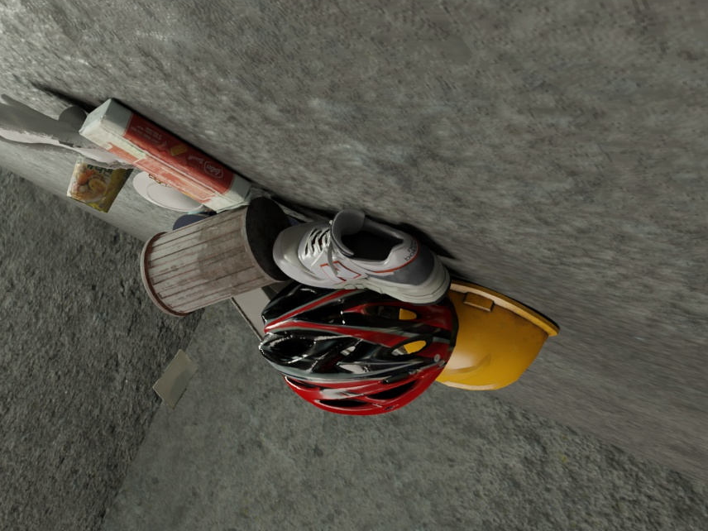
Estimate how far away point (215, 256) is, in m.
1.032
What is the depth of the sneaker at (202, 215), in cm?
121.7
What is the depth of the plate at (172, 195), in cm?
115.5
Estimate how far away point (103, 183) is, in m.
1.138
